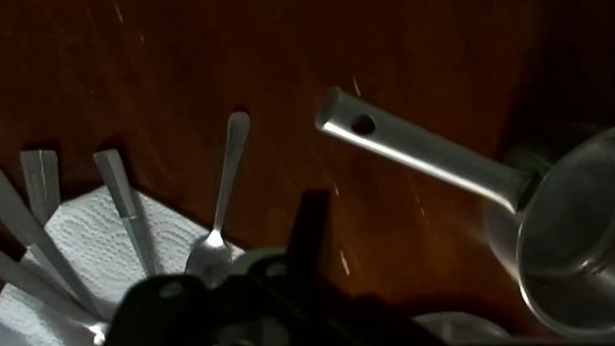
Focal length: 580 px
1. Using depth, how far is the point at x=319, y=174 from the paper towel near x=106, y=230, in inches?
~5.6 inches
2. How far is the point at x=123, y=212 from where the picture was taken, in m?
~0.395 meters
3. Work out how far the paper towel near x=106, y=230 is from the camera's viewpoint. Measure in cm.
~39.7 centimeters
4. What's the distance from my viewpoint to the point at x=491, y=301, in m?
~0.466 meters
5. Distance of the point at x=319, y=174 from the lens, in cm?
~41.2 centimeters
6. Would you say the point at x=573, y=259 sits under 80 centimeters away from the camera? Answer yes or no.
Yes
